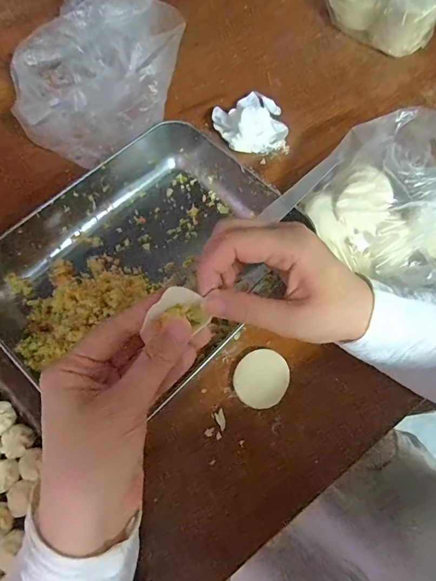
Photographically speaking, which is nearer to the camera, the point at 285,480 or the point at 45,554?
the point at 45,554

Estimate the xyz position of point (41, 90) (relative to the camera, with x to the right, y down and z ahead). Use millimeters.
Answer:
(-184, -209, 392)

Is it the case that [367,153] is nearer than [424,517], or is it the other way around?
[424,517]

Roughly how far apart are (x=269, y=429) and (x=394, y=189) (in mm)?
250

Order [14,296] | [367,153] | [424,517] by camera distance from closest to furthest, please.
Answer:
[424,517] < [14,296] < [367,153]

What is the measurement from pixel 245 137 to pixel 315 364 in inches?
9.71

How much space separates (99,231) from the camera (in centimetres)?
37.0

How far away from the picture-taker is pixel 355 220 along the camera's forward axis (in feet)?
1.111

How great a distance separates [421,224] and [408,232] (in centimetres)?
1.3

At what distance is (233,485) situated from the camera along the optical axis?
0.968 ft

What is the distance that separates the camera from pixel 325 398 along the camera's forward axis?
0.327 metres

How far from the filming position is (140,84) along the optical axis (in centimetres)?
35.2

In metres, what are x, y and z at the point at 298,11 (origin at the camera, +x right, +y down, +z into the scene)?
(0.109, -0.375, 0.507)

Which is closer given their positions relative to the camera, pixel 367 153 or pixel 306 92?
pixel 367 153

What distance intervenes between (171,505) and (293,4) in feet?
2.003

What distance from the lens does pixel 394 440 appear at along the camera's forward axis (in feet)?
1.804

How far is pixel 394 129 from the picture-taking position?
0.383m

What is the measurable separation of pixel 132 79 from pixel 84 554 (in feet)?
1.212

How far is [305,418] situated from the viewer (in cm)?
32.0

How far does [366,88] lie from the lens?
1.535 ft

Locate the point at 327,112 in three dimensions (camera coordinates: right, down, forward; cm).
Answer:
(13.0, -21.2, 44.8)

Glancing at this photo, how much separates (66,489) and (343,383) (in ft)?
0.771

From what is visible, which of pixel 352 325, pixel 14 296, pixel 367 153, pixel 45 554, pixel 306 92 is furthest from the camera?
pixel 306 92
